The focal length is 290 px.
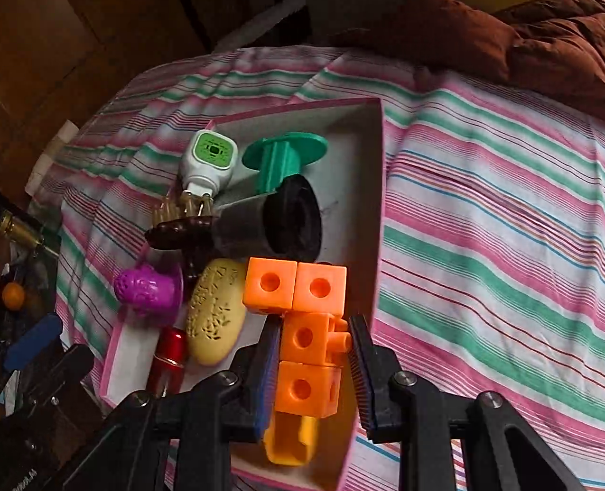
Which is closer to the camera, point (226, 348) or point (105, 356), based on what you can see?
point (226, 348)

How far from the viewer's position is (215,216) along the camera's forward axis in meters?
0.200

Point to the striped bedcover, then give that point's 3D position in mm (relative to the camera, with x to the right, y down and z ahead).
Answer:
(535, 222), at (182, -18, 175)

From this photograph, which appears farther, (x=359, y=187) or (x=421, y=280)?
(x=359, y=187)

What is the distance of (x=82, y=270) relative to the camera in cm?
28.3

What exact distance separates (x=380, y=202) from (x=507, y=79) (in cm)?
25.7

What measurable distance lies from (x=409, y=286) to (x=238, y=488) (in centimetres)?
18.2

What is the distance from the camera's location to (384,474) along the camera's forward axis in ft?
0.413

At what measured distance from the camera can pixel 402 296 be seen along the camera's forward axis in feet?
0.582

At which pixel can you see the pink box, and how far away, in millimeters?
[380, 180], 193 millimeters

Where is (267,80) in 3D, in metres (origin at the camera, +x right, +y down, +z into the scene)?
(-0.052, -0.235, 0.366)

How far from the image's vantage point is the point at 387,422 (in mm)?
65

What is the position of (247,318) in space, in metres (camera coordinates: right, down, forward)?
(-0.039, 0.051, 0.198)

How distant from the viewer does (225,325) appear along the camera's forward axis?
17.5 cm

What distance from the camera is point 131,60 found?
75.6cm

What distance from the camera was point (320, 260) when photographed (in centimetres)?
20.4

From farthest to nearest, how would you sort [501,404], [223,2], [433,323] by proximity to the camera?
[223,2] → [433,323] → [501,404]

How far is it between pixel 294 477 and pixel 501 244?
0.204m

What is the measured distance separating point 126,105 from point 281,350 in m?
0.714
